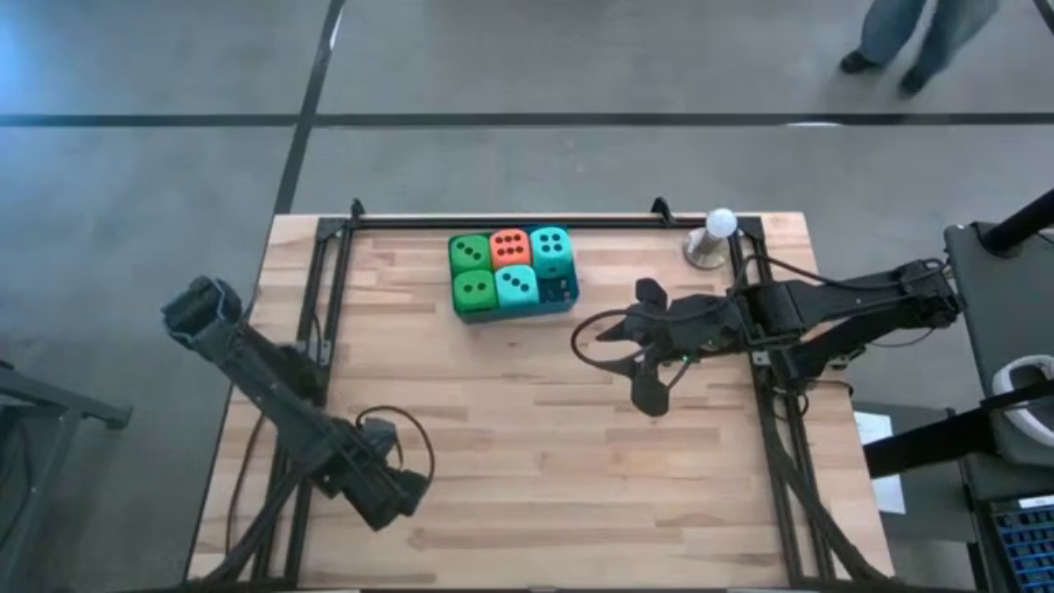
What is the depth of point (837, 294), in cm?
63.0
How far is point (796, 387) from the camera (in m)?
0.902
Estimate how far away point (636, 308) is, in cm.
66.7
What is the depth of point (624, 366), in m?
0.709
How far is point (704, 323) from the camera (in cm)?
58.6
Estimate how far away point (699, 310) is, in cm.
59.3
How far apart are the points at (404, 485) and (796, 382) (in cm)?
67.0
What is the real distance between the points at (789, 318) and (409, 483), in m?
0.571
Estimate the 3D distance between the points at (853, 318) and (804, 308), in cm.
24.8
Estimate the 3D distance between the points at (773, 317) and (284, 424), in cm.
59.7
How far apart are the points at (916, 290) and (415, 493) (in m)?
0.716
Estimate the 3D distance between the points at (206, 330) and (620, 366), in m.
0.525
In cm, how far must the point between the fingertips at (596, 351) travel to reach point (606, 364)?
3.7
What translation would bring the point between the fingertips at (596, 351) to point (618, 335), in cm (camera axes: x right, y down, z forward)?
3.0, -2.5, -0.7
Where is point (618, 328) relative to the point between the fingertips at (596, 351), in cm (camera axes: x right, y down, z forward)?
2.8, -3.5, -1.8
